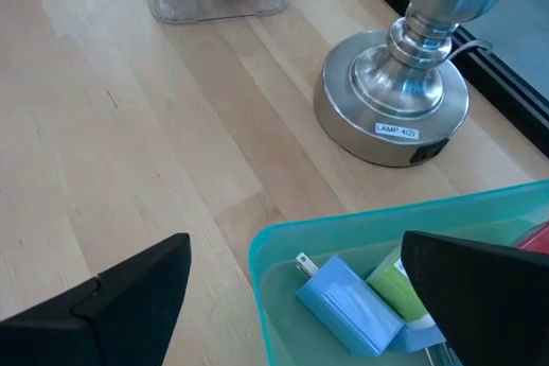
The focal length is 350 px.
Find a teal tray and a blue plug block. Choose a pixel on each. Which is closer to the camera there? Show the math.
Teal tray: pixel (490, 216), depth ≈ 26.4 cm
Blue plug block: pixel (337, 296), depth ≈ 19.8 cm
Depths: 19.8 < 26.4
Closer to the camera: blue plug block
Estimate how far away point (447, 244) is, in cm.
8.6
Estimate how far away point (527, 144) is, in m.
0.32
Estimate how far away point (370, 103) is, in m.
0.28
